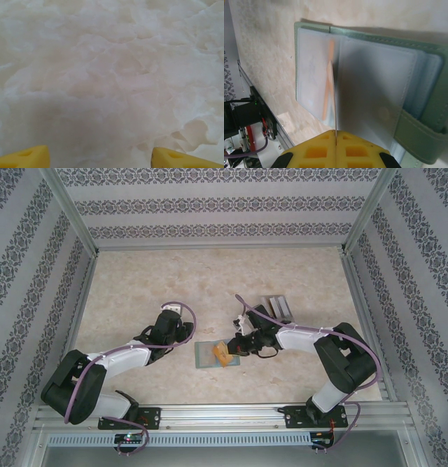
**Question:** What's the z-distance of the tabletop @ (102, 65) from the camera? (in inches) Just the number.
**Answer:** 7.0

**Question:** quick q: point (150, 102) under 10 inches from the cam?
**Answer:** Yes.

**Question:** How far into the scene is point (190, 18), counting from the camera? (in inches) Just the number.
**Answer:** 9.1

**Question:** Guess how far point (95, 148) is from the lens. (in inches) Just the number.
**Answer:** 5.7

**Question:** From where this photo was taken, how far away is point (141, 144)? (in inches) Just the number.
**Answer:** 6.0

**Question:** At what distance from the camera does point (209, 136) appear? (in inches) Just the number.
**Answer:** 6.7

